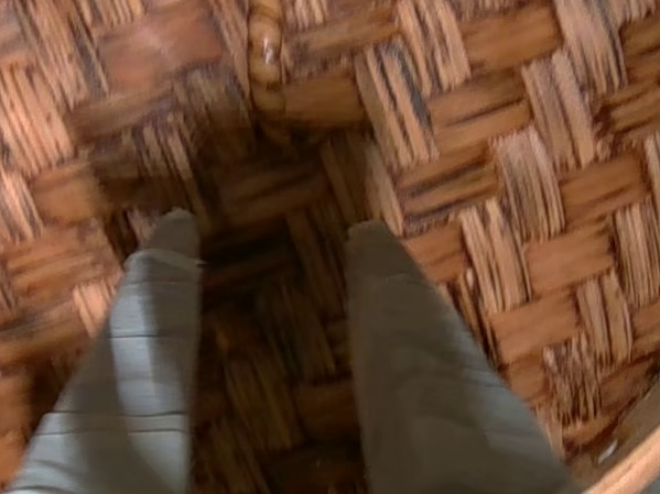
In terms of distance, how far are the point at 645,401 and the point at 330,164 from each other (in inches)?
3.93

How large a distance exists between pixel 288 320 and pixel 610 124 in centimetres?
8.9

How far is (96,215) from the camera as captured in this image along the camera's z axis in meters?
0.16

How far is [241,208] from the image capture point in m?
0.16

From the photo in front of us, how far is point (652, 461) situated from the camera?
0.18 m

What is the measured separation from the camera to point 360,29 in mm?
166

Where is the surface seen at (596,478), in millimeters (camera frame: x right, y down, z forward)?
(64, 57, 186)

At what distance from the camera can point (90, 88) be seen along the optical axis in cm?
15.5

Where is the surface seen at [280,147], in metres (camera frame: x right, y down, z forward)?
(-0.012, -0.023, 0.166)

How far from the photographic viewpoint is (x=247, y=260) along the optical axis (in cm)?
16.4

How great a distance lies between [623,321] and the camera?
0.625 feet

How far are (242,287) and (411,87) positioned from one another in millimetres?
60

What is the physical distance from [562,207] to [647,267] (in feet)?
0.09

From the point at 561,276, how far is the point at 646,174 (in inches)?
1.25

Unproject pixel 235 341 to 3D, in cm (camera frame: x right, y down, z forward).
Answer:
(-2.3, 2.2, 16.5)

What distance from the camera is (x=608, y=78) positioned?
179 millimetres

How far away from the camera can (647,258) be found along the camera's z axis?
19.0 cm
